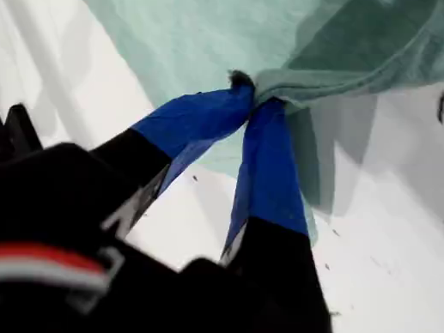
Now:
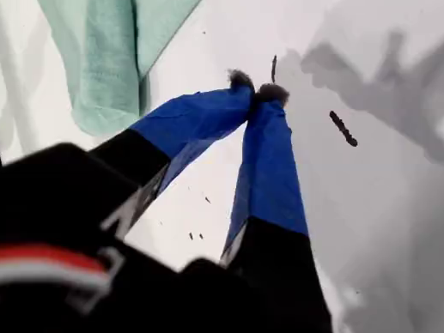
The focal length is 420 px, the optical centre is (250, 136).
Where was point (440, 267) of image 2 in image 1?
out of view
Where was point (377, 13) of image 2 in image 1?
out of view
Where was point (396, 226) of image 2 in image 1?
out of view
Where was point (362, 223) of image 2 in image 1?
out of view
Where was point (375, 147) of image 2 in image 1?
out of view
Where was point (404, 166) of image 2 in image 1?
out of view
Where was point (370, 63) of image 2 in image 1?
out of view
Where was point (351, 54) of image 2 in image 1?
out of view
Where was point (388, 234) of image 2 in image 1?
out of view
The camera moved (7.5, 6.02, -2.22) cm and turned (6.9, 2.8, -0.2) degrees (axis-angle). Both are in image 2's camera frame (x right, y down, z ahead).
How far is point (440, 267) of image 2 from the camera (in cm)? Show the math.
Match in image 1: out of view, so can't triangulate
Estimated depth ≈ 14.9 cm
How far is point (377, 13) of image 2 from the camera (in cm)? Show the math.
Match in image 1: out of view, so can't triangulate
Estimated depth ≈ 14.3 cm
